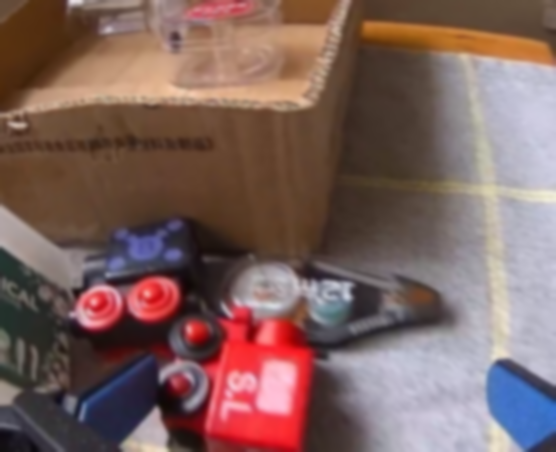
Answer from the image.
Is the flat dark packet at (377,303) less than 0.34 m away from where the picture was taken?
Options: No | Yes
Yes
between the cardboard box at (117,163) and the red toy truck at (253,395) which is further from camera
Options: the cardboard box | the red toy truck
the cardboard box
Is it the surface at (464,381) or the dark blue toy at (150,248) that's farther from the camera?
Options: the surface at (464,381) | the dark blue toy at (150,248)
the dark blue toy at (150,248)
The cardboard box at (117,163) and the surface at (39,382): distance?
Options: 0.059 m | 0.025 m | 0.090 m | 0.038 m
0.090 m
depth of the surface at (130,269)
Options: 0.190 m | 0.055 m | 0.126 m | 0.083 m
0.190 m
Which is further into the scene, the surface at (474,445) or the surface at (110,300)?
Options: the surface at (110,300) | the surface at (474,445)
the surface at (110,300)
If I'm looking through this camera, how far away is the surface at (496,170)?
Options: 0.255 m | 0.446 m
0.255 m
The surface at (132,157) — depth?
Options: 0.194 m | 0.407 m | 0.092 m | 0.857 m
0.194 m
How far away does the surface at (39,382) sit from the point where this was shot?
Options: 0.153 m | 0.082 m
0.153 m
